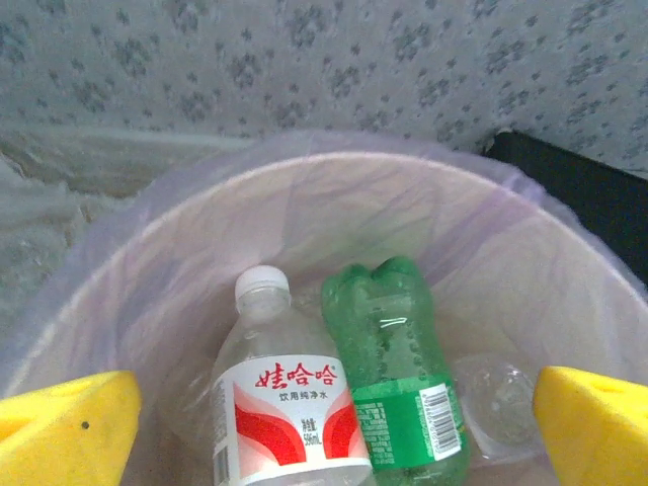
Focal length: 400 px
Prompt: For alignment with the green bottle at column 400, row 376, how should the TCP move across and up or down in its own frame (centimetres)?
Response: In the end effector's frame, pointing the fingers straight at the green bottle at column 400, row 376 calls for a shift of 3.2 centimetres right and 6.9 centimetres down.

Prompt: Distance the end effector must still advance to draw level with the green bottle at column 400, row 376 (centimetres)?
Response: For the fingertips to be even with the green bottle at column 400, row 376, the arm must advance 7.7 centimetres.

